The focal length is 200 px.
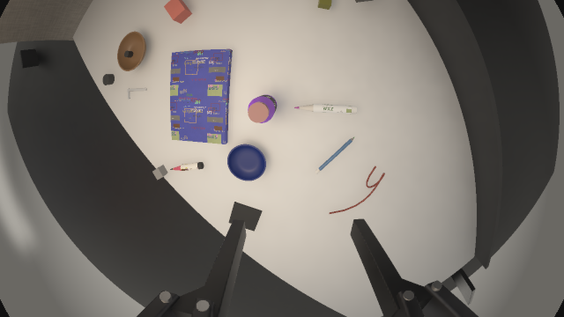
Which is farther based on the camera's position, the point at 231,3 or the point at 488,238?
the point at 488,238

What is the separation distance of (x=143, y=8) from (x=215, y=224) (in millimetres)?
594

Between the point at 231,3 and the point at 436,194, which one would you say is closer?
the point at 231,3

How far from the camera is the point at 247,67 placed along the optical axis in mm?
346

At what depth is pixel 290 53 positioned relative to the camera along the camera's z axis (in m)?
0.335

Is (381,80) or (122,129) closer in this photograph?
(381,80)

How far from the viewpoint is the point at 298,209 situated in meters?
0.459

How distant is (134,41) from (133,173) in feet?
4.576

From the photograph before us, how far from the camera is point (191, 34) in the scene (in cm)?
31.9

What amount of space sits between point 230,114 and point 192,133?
0.298 feet

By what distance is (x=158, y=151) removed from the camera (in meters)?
0.416

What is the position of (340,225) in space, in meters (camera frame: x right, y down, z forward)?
(0.153, 0.176, 0.476)

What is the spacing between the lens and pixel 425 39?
0.298m

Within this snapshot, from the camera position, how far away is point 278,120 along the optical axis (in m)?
0.383

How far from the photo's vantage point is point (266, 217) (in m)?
0.472

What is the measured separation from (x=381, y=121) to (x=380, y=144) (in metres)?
0.053

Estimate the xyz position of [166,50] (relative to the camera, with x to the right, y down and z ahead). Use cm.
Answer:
(-24.9, -23.4, 33.0)
